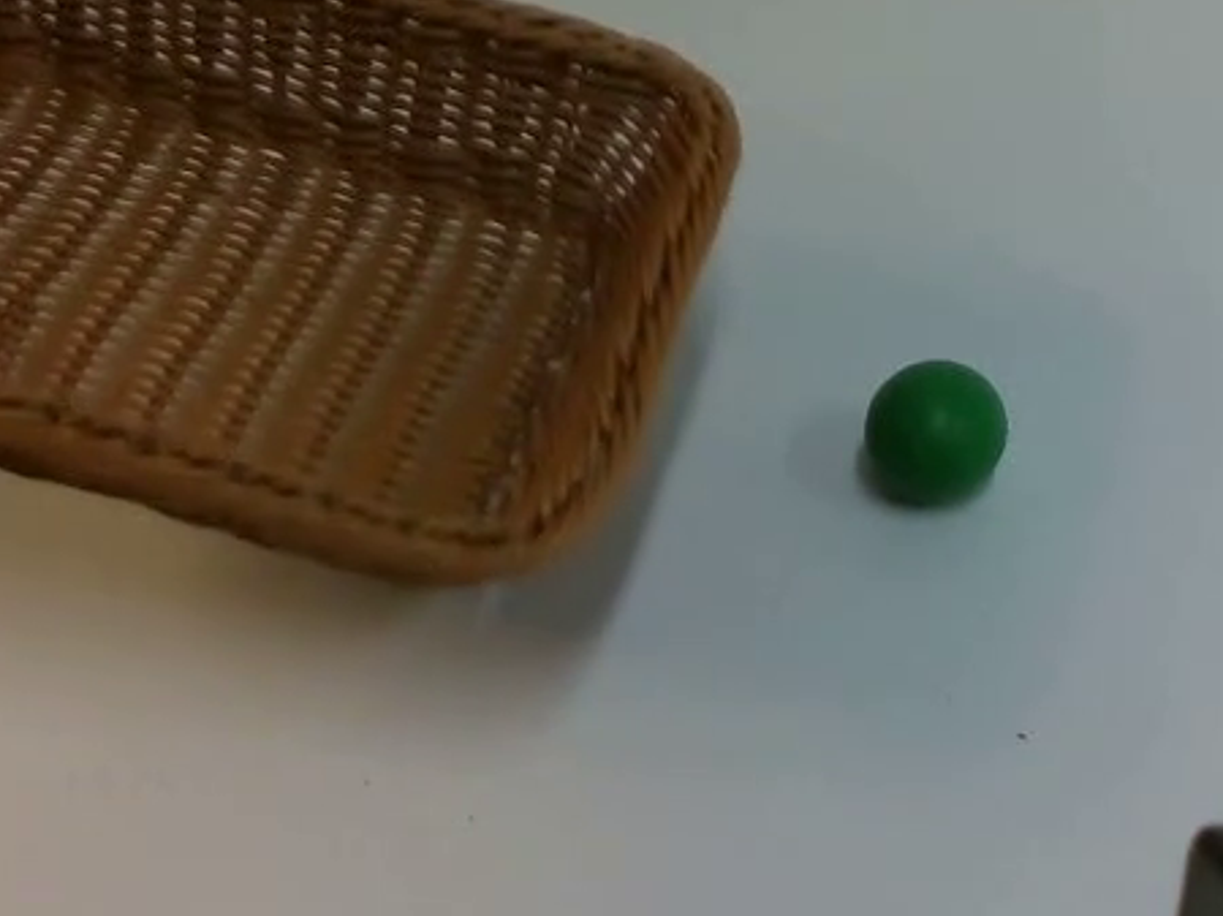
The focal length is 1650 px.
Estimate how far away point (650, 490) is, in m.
0.539
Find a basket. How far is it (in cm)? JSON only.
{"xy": [297, 248], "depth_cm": 59.1}
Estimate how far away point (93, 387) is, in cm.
54.6
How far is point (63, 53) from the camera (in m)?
0.605
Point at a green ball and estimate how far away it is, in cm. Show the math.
Pixel: (936, 417)
Endpoints: (936, 362), (936, 504)
Size in the image = 504 − 362 = 142 px
True size ≈ 4.3 cm
Distance from the camera = focal length × true size ÷ size in the image = 1650 × 4.3 ÷ 142 = 50.0 cm
